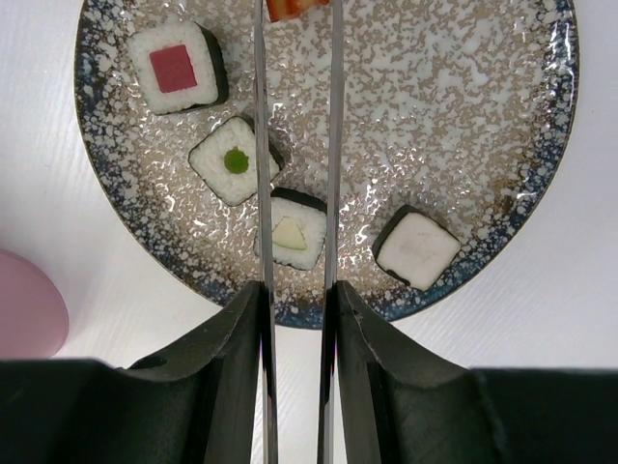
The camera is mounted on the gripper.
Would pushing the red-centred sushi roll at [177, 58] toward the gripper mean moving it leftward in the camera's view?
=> No
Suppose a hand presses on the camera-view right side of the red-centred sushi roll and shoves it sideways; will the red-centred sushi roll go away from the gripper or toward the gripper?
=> Away from the gripper
